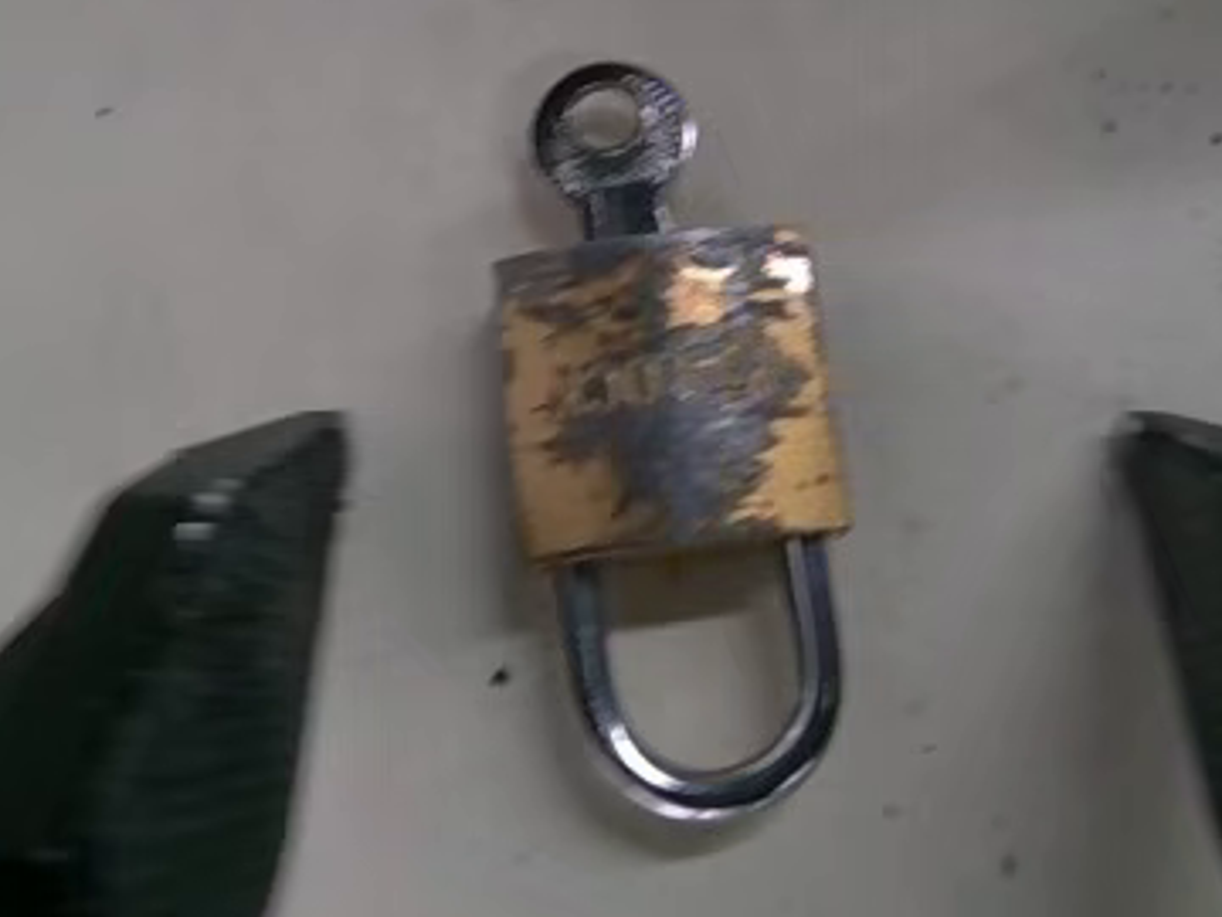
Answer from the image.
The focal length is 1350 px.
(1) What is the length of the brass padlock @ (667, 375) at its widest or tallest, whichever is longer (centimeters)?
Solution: About 5.8 cm.
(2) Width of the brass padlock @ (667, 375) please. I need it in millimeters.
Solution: About 23 mm.
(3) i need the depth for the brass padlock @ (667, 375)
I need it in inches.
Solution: About 3.8 in.
